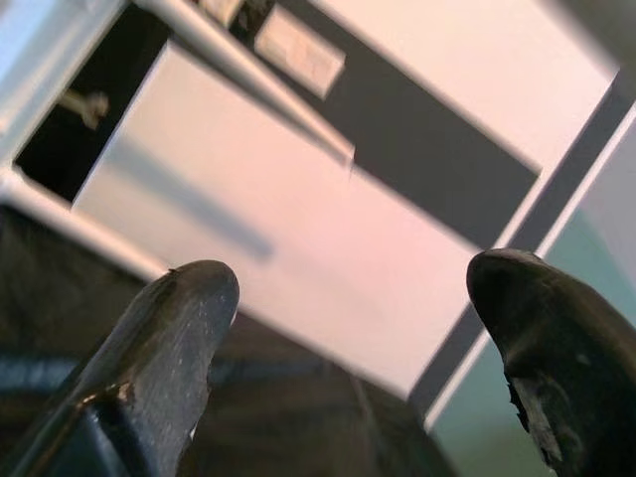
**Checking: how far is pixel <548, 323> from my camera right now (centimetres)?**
7.2cm

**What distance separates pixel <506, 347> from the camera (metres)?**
0.086m

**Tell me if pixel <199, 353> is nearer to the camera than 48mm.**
nope

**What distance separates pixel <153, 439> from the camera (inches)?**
2.5in

